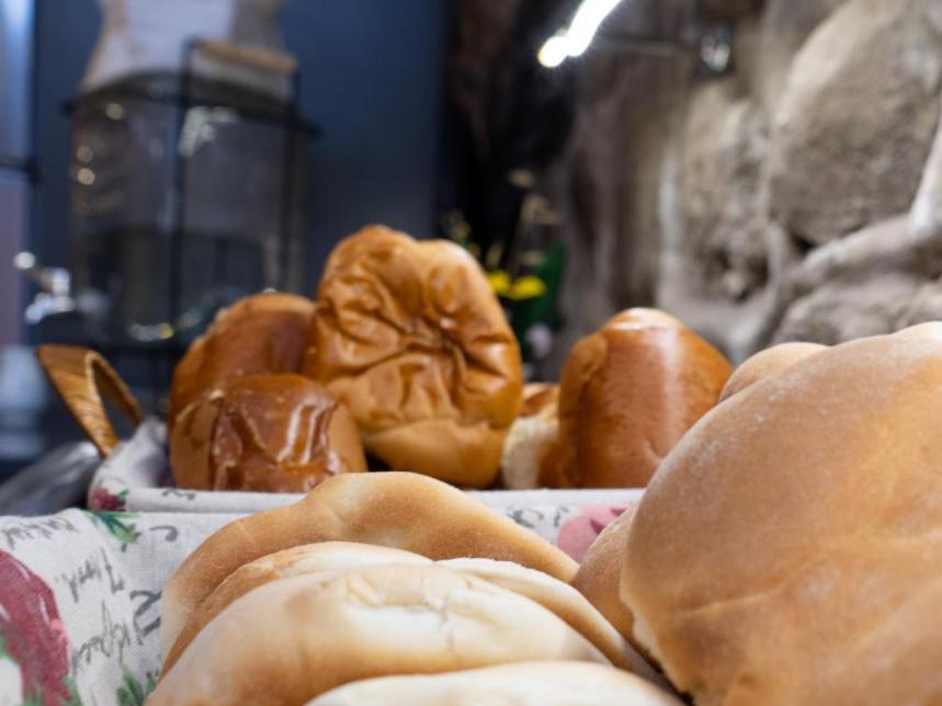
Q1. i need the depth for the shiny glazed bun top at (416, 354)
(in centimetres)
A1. Close to 62 centimetres.

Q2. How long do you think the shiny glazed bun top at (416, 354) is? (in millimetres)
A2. I'd say 105 millimetres.

